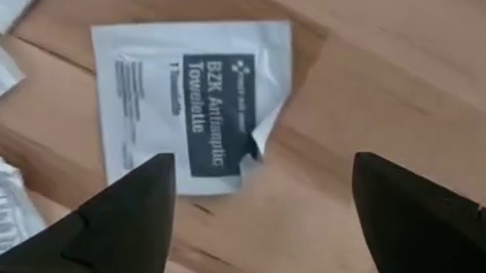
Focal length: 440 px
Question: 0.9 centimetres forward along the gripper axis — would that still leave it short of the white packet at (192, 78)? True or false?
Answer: true

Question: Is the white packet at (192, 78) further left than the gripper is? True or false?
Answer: true

